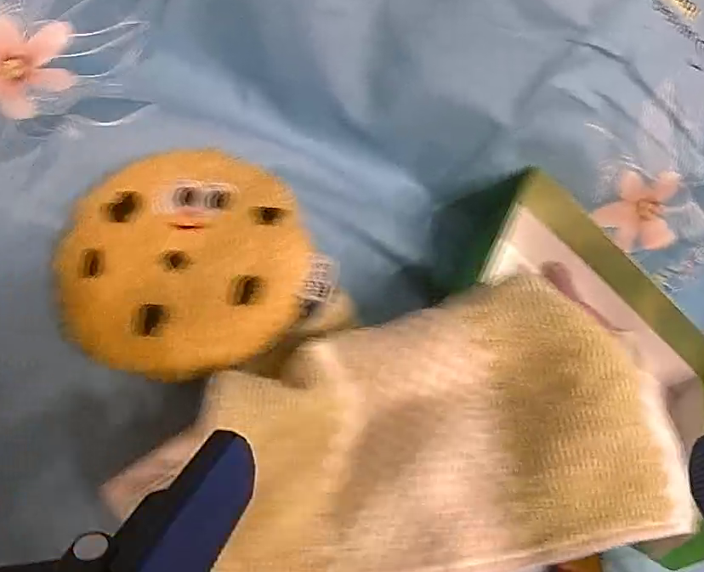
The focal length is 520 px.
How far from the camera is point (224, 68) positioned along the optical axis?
0.349 m

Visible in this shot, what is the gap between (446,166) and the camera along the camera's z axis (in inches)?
15.15

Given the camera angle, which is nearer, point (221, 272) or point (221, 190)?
point (221, 272)

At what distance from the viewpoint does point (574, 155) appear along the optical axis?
0.362m

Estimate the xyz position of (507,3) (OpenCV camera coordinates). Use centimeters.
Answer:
(9.6, -19.3, 30.6)

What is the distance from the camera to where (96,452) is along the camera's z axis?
0.618 feet

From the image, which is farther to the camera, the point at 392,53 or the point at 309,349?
the point at 392,53

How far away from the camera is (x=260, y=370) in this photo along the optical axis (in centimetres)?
21.6

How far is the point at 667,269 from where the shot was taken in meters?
0.448

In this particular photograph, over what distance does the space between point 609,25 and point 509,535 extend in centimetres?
34.5

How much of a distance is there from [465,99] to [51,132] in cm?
27.2

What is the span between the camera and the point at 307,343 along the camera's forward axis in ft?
0.719

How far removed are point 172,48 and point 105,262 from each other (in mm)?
204

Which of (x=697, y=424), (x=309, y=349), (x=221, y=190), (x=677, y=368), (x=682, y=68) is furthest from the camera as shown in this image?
(x=677, y=368)

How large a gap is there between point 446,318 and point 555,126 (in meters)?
0.226

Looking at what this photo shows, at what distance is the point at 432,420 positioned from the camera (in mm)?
186

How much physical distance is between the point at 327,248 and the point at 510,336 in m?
0.161

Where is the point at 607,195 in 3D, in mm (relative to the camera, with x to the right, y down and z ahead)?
(204, -75, 380)

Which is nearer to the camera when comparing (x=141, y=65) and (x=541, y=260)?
(x=141, y=65)

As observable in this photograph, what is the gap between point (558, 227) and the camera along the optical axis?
0.398 metres

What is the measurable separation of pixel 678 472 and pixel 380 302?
20.6 centimetres

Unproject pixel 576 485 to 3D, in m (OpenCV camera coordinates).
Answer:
(0.070, 0.066, 0.149)

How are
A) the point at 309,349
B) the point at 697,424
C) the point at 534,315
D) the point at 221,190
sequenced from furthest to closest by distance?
the point at 697,424, the point at 221,190, the point at 309,349, the point at 534,315
